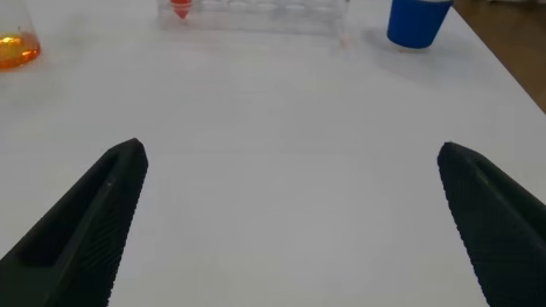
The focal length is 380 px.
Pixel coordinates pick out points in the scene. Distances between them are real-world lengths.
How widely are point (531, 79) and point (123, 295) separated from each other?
7.523 ft

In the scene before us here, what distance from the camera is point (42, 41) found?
463 mm

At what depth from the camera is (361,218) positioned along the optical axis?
0.934ft

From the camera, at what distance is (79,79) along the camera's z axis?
1.326ft

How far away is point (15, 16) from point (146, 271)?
0.324 metres

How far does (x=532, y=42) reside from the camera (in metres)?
2.315

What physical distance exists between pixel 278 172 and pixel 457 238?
0.145m

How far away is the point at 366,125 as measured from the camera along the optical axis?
0.371 m

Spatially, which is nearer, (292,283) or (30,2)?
(292,283)

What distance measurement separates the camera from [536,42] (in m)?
2.318

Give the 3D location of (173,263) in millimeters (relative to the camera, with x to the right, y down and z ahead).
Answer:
(-66, 73, 247)

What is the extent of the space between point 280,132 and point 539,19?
3010 millimetres

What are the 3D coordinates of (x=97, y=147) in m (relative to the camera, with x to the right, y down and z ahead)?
(-0.153, -0.005, 0.326)

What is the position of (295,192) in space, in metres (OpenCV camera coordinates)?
(0.018, 0.031, 0.301)

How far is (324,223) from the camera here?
0.280m

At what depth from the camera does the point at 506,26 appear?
2.474m

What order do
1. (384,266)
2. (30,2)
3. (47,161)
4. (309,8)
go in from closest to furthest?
(384,266) → (47,161) → (309,8) → (30,2)

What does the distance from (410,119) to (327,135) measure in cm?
9.1

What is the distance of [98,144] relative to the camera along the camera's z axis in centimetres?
32.9

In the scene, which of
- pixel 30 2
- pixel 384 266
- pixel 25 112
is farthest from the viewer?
pixel 30 2

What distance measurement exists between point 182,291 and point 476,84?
1.286 feet

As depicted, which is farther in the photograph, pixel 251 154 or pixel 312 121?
pixel 312 121

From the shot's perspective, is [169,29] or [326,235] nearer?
[326,235]
